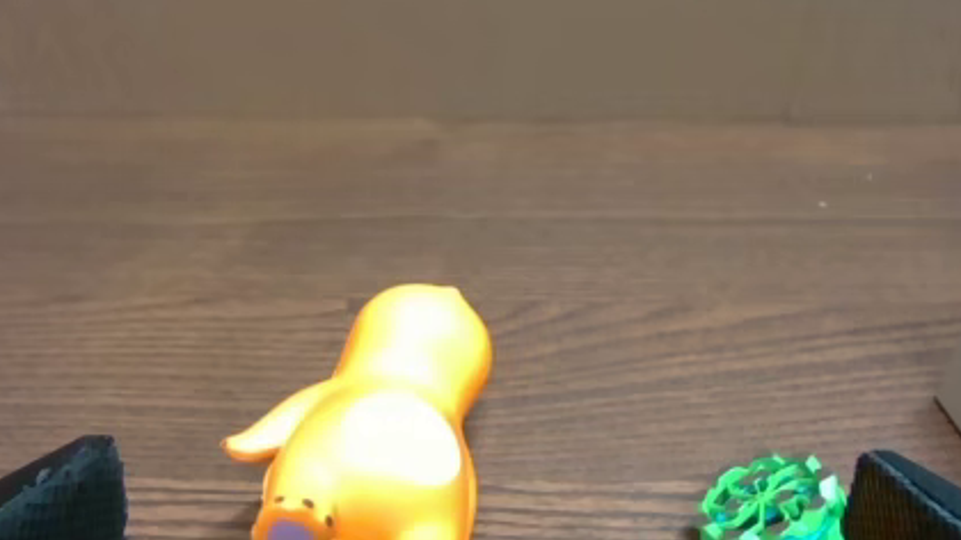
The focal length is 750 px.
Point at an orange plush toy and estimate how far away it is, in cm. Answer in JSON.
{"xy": [362, 529], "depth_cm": 20.9}
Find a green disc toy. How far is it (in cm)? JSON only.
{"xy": [774, 504], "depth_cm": 24.7}
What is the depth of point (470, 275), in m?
0.420
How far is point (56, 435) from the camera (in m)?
0.315
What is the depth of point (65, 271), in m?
0.421
